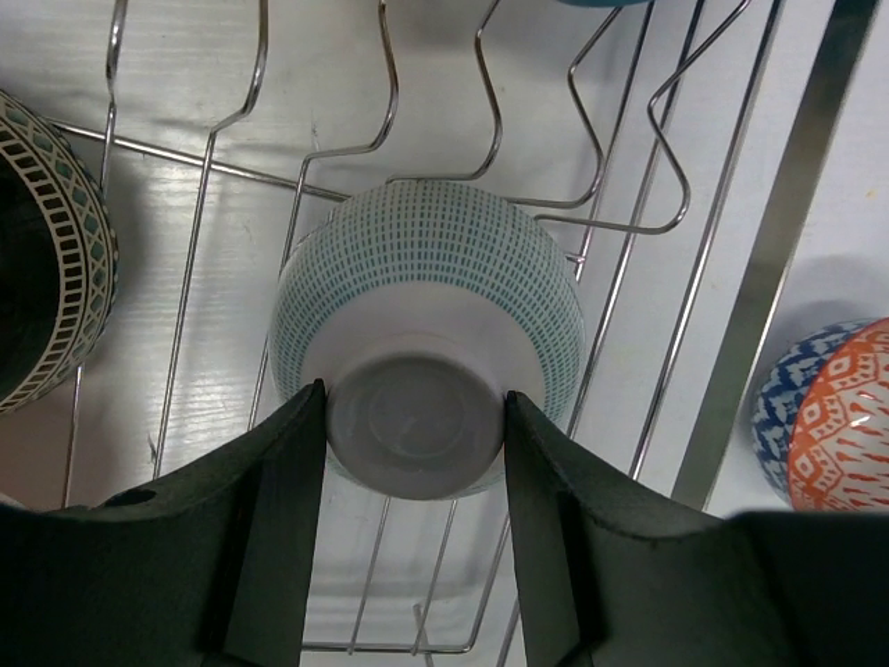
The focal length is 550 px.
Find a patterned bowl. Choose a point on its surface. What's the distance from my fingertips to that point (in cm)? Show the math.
Where the fingertips would meet: pixel (420, 401), depth ≈ 14.9 cm
Patterned bowl: pixel (427, 302), depth ≈ 14.3 cm
Ahead = object depth − fingertip depth = 14.3 − 14.9 = -0.6 cm
Right of the fingertips ≈ 0.2 cm
Down from the fingertips ≈ -2.7 cm
Straight-line distance = √(ahead² + right² + down²) = √((-0.6)² + 0.2² + (-2.7)²) = 2.8 cm
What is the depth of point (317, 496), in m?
0.128
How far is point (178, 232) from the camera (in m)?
0.207
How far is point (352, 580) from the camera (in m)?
0.263
